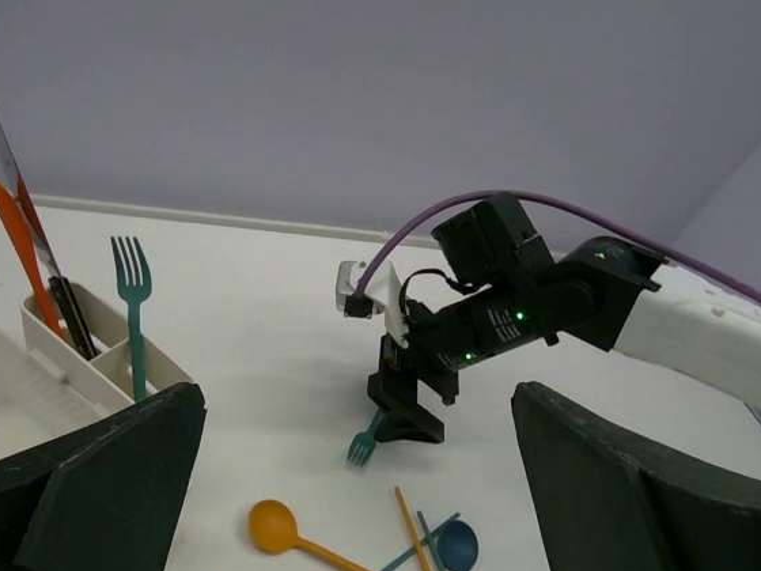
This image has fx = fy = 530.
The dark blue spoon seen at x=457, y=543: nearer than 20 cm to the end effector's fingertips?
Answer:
no
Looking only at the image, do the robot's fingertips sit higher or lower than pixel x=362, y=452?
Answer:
higher
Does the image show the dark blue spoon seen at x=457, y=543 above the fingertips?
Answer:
no
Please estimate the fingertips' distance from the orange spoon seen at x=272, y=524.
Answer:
roughly 32.5 cm
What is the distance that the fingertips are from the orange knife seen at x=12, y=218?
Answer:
roughly 29.5 cm
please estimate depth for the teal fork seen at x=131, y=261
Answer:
roughly 35.3 cm
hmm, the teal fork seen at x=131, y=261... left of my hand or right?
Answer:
left
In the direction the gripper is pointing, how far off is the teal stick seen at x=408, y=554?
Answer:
roughly 6.0 cm
